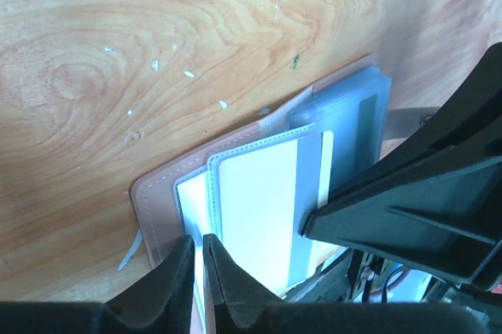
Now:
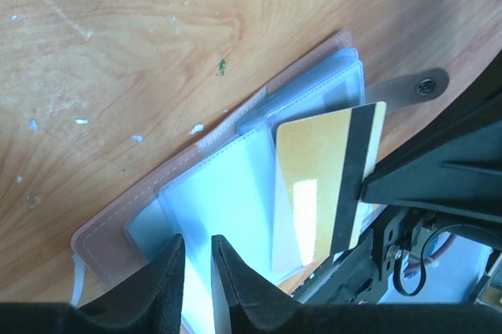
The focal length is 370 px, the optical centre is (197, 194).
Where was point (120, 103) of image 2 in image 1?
[221, 67]
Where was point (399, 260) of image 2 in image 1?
[370, 281]
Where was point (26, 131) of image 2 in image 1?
[149, 68]
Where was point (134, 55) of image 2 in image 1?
[242, 28]
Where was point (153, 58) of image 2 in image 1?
[253, 35]
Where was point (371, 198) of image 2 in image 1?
moved
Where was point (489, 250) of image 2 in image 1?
[423, 294]
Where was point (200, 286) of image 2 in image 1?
hidden
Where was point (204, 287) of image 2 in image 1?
hidden
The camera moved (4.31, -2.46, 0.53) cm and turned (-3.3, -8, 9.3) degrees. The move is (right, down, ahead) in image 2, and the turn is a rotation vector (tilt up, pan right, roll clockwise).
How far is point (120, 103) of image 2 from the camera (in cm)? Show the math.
In image 1: (221, 67)
Lens distortion: small
With the camera's turn undone = (221, 67) rotated by (3.3, 8, -9.3) degrees = (251, 34)
Disparity in x = 251 - 120 = 131 px
Pixels from centre = 251 - 197 = 54 px
Depth = (focal length * move right - pixels from centre * move ahead) / disparity = (370 * 4.31 - 54 * 0.53) / 131 = (1594.7 - 28.62) / 131 = 1566.08 / 131 = 12.0 cm
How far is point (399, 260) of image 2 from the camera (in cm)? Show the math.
In image 1: (370, 281)
Lens distortion: small
With the camera's turn undone = (370, 281) rotated by (3.3, 8, -9.3) degrees = (447, 230)
Disparity in x = 447 - 399 = 48 px
Pixels from centre = 447 - 197 = 250 px
Depth = (focal length * move right - pixels from centre * move ahead) / disparity = (370 * 4.31 - 250 * 0.53) / 48 = (1594.7 - 132.5) / 48 = 1462.2 / 48 = 30.5 cm
